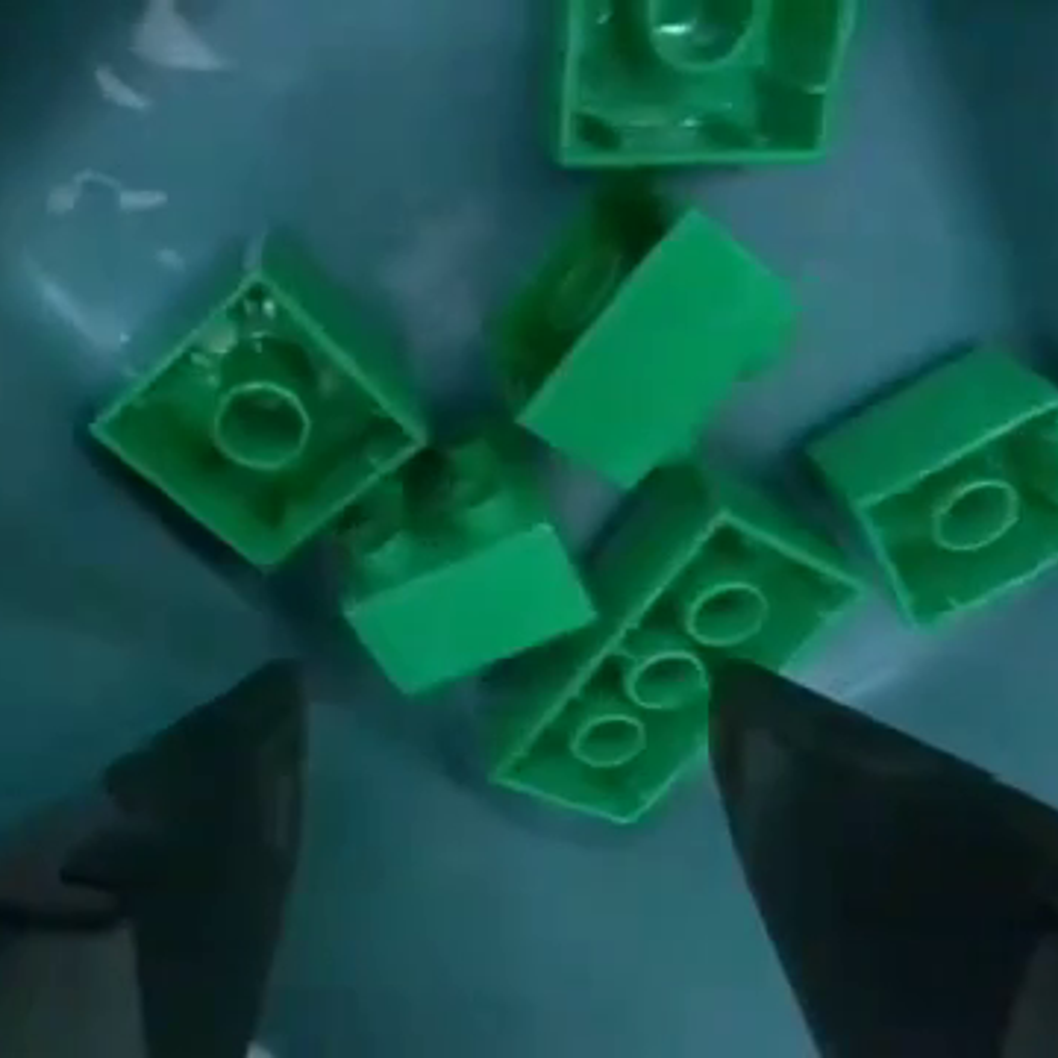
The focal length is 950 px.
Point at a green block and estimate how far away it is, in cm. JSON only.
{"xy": [953, 465], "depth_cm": 15.6}
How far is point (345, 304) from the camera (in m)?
0.144
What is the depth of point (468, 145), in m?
0.136
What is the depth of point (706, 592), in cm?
15.8
